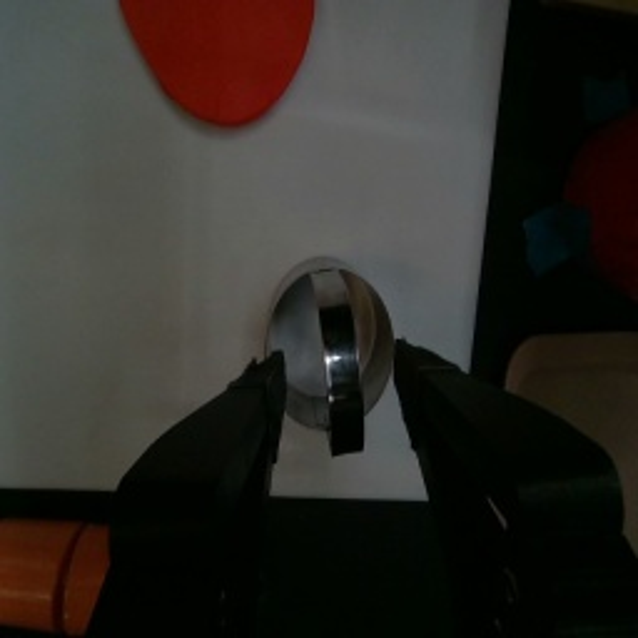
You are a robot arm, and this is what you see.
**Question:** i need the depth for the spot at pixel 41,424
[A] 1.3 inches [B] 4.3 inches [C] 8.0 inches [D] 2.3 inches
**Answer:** [C]

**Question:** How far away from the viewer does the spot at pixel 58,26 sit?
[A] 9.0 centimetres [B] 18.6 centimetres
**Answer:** [B]

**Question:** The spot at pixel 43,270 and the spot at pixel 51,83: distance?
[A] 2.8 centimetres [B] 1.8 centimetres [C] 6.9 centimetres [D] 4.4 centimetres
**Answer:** [C]

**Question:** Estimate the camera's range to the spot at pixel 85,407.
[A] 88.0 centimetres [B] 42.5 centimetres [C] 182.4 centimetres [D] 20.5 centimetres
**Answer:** [D]

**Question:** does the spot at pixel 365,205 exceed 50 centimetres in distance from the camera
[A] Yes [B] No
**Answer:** [B]

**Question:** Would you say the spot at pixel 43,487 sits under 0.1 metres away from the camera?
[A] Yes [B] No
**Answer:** [B]

